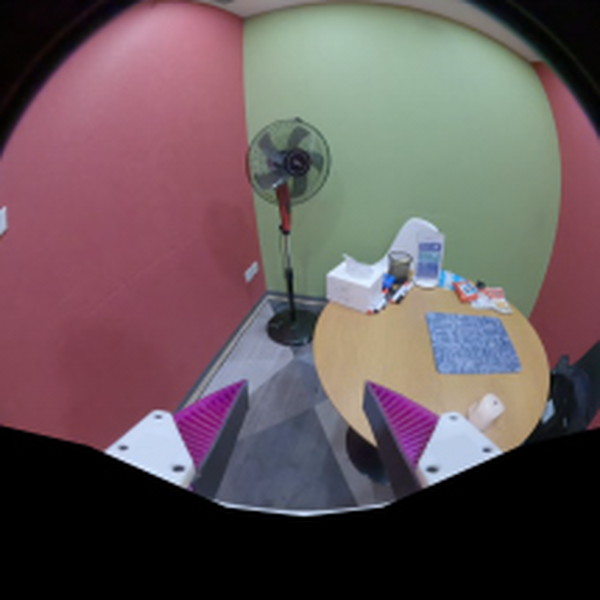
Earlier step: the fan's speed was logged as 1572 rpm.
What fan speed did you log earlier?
1572 rpm

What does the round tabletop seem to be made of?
Wood or wood laminate

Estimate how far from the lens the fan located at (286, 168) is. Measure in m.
Around 0.99 metres

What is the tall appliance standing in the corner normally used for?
It is used to blow air around to cool a room.

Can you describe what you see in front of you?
A round table holding a blue mat, a tissue box and assorted small items stands in a room with red and green walls, with a black pedestal fan in the corner and two gripper fingers in the foreground.

